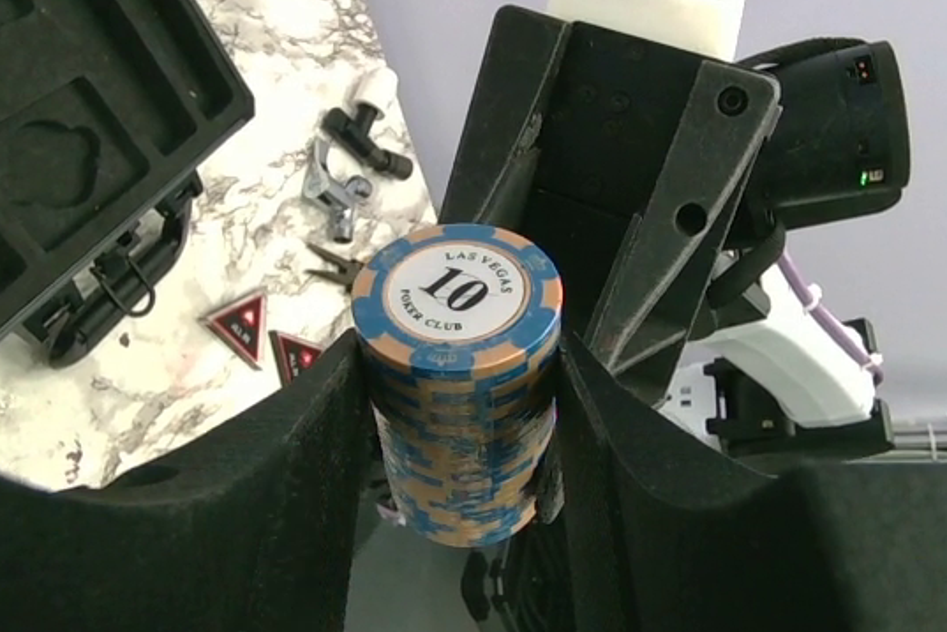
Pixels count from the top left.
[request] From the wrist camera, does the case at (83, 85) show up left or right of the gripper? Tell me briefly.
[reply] Relative to the gripper, the case at (83, 85) is on the left.
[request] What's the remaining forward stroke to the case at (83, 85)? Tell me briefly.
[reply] The gripper's remaining advance to be level with the case at (83, 85) is 0.262m.
